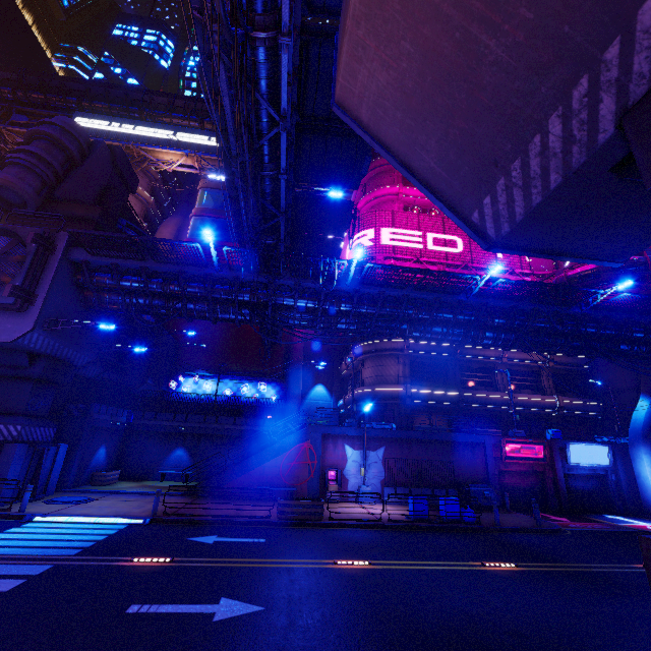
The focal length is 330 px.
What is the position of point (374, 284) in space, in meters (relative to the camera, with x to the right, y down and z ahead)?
(2.91, -2.43, 19.20)

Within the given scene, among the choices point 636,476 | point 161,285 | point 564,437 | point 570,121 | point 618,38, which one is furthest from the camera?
point 564,437

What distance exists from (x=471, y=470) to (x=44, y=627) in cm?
2363

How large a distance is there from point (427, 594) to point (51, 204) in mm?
30495

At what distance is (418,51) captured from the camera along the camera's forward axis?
5.50m

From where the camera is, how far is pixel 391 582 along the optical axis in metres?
9.24

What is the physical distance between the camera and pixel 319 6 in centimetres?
1238

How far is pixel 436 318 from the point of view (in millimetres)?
19938

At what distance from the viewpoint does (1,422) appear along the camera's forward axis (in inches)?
645

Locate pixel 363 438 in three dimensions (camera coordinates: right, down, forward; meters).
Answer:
(2.62, 7.79, 22.36)

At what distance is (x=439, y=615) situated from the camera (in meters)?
7.50

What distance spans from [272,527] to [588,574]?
1176 cm

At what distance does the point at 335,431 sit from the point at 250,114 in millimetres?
18836

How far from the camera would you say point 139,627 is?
21.1ft

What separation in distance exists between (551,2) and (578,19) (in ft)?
1.30

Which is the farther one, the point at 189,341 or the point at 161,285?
the point at 189,341

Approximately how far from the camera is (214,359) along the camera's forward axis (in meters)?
36.6

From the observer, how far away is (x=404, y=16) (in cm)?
534

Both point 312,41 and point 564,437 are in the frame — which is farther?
point 564,437

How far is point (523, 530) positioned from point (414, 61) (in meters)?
19.9

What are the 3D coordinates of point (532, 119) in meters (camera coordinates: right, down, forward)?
(3.10, -3.08, 4.88)

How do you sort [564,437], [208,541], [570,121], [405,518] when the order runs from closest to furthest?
1. [570,121]
2. [208,541]
3. [405,518]
4. [564,437]

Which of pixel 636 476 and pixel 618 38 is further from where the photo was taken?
pixel 636 476
